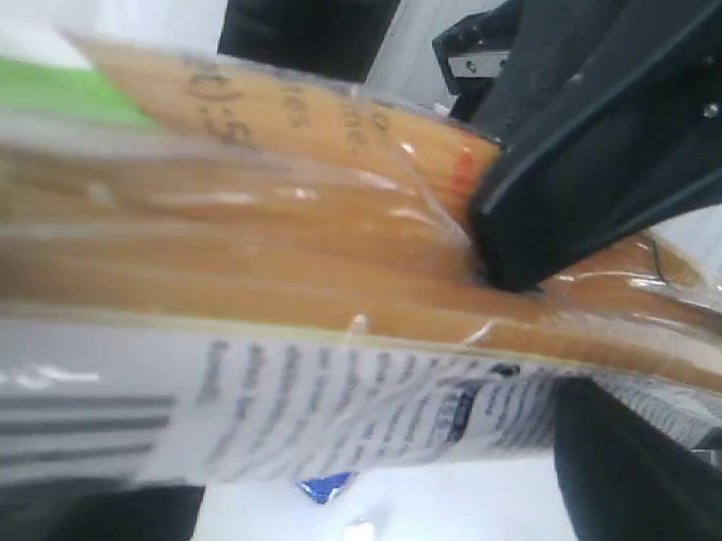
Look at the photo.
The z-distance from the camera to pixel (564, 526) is 46.6 cm.
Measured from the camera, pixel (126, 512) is 8.7 cm away.
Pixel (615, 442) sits 9.3 cm from the camera.
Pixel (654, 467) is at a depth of 8.3 cm.
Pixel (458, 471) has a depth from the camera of 47.3 cm.
